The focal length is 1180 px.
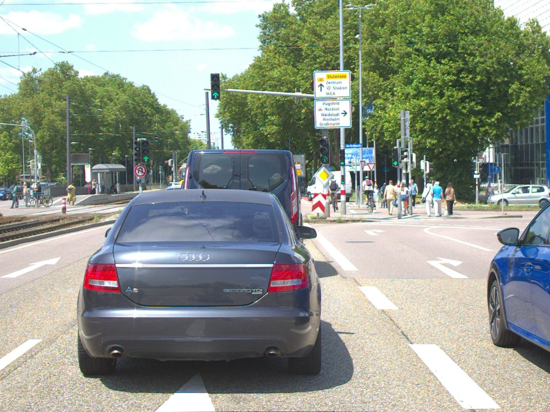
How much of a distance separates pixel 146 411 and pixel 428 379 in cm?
238

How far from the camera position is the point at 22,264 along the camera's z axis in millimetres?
21238

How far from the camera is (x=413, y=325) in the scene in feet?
40.3

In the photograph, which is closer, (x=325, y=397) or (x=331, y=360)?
(x=325, y=397)

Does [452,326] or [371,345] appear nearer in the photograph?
[371,345]

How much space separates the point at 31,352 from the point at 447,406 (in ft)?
13.1

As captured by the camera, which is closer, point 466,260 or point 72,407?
point 72,407

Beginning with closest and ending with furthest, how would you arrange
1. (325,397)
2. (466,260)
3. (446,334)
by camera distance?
(325,397), (446,334), (466,260)

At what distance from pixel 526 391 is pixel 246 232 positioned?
2.33 metres

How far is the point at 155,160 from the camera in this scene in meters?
56.0

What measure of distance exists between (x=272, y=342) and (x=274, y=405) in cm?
42

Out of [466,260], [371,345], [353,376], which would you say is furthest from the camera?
[466,260]

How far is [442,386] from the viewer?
343 inches

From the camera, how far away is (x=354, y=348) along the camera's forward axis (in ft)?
35.2

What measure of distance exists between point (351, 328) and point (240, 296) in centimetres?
408

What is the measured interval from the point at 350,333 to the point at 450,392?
3.30m

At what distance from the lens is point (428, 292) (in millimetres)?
16159

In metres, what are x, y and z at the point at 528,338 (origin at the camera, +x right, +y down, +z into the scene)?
(2.11, 1.10, 9.82)

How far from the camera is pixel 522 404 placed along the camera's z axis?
8084 mm

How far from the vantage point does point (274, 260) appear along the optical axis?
8201mm

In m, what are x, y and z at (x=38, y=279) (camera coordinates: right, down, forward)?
(-3.63, 1.12, 18.10)

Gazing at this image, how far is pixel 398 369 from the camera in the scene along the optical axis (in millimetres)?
9542

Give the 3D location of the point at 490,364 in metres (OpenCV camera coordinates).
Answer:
(1.78, 1.30, 9.73)
